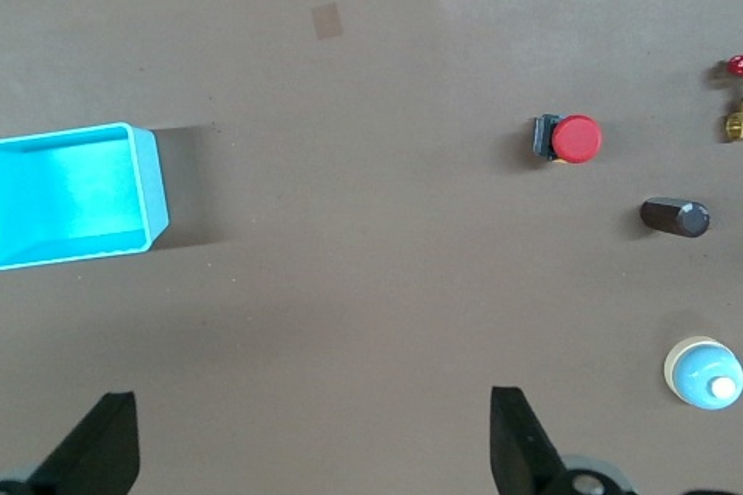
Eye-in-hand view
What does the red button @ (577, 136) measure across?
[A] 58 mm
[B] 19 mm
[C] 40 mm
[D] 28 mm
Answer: [C] 40 mm
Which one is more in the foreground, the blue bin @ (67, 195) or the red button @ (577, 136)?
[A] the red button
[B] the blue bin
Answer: [A] the red button
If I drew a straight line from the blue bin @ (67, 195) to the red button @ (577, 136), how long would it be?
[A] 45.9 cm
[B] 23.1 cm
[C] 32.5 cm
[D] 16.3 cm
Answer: [A] 45.9 cm
